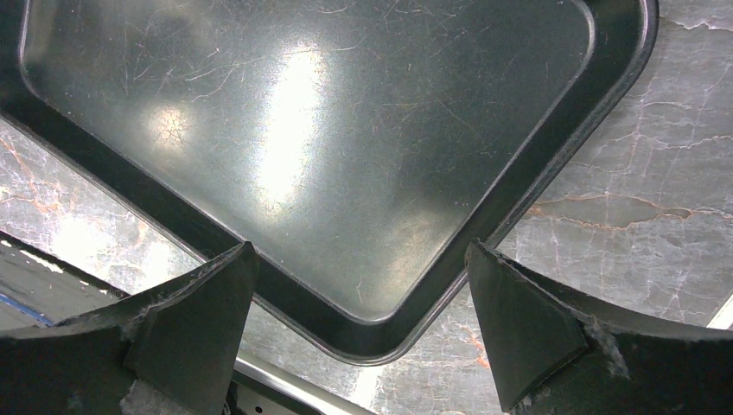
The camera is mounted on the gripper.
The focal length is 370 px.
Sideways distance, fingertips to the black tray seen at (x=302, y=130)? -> Should be 3.4 centimetres to the left.
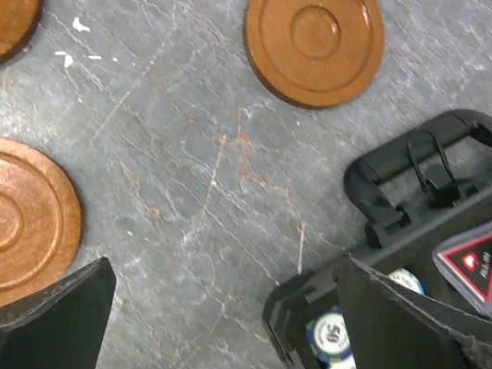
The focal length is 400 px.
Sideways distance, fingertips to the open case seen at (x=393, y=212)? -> Should be 11.5 centimetres to the right.
